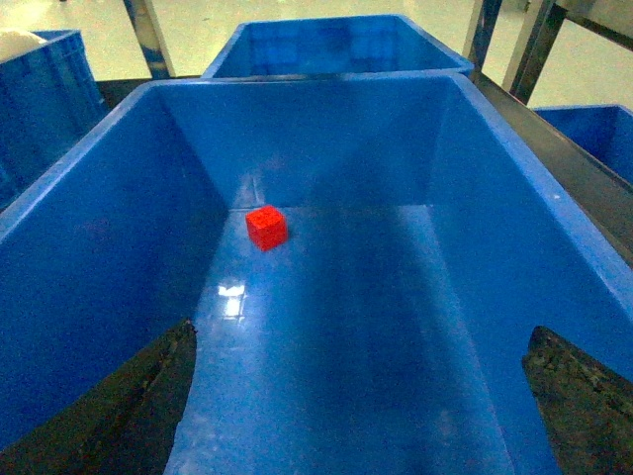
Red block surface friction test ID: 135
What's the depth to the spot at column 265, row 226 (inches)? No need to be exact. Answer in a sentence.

The distance between the lens and the spot at column 265, row 226 is 18 inches.

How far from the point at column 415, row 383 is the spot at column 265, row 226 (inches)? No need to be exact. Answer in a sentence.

Measured point to point, the spot at column 265, row 226 and the point at column 415, row 383 are 9 inches apart.

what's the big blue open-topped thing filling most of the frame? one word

Bin

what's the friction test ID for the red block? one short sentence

The red block's friction test ID is 135.

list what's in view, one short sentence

A large blue bin with a small red block inside, two dark gripper fingers at the bottom corners, and more blue bins behind.

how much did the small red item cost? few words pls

Can't tell from the photo

